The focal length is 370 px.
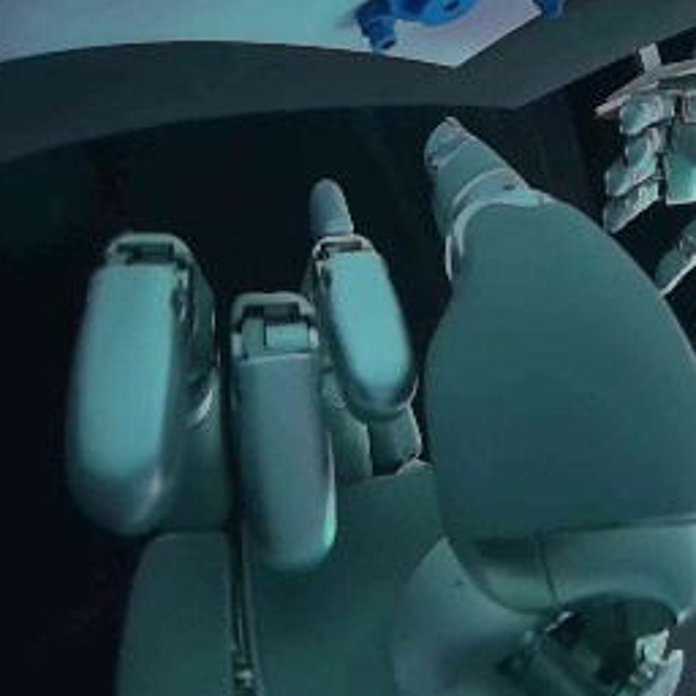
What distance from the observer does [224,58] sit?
0.177 m

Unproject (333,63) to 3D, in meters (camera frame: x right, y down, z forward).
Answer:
(-0.017, -0.166, 0.238)

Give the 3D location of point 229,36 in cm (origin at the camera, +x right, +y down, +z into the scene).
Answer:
(-6.6, -12.0, 15.3)

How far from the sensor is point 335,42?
0.638 feet

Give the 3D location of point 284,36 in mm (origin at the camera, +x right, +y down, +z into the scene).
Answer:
(-41, -133, 170)

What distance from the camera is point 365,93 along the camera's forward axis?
1.051 ft

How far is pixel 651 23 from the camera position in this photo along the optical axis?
0.269 m

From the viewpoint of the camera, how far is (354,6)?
0.161 meters

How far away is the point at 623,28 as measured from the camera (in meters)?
0.284

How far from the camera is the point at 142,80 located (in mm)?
161

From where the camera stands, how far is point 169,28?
130 mm

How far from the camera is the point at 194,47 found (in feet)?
0.500

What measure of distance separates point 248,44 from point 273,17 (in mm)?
29
